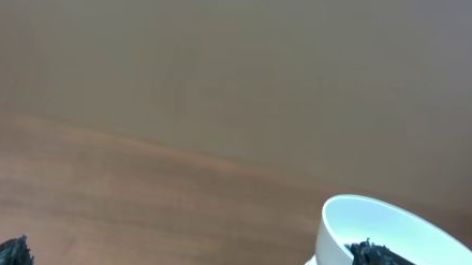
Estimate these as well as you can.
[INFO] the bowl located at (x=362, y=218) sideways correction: Right: 19 centimeters
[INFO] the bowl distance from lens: 41 centimeters
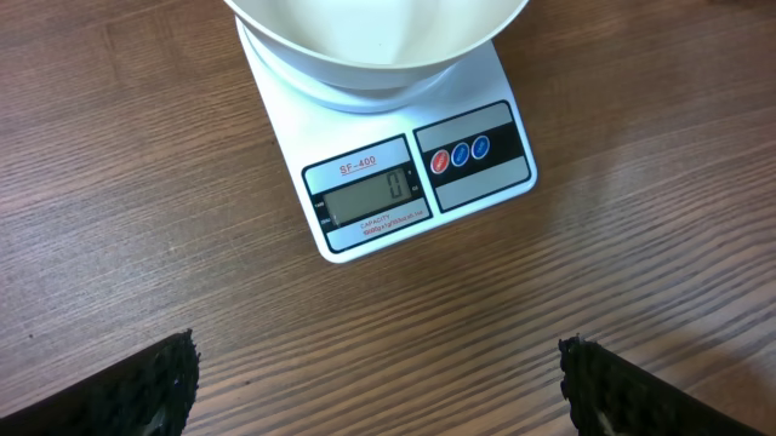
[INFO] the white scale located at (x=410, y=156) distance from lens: 24 centimeters
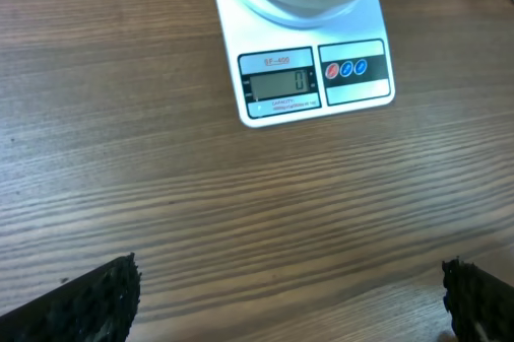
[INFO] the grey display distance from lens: 29 centimeters
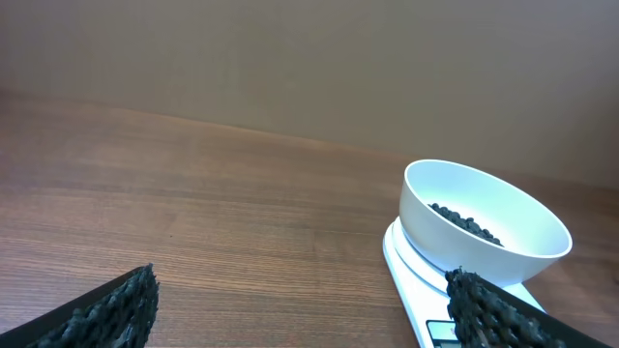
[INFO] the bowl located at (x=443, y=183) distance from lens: 40 centimeters
